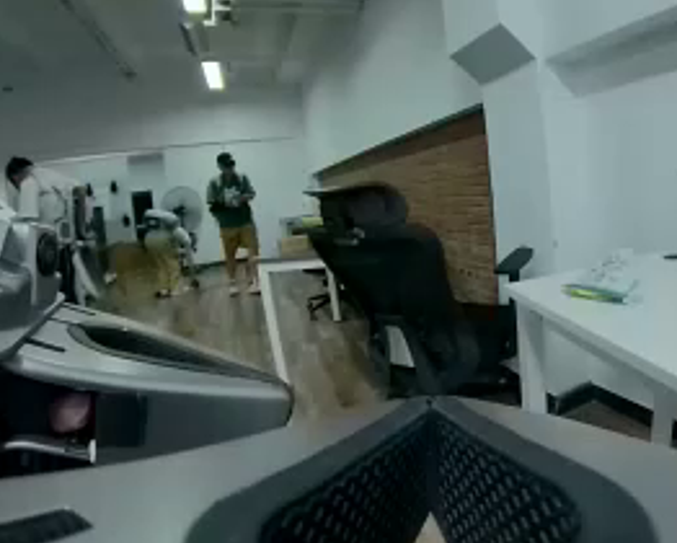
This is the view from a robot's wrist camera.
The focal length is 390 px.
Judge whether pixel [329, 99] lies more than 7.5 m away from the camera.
no
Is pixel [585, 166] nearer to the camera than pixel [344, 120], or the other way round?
pixel [585, 166]
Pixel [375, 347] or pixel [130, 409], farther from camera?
pixel [375, 347]
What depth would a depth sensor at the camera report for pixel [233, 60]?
~4.59 m
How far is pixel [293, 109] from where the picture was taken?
~5.87 m
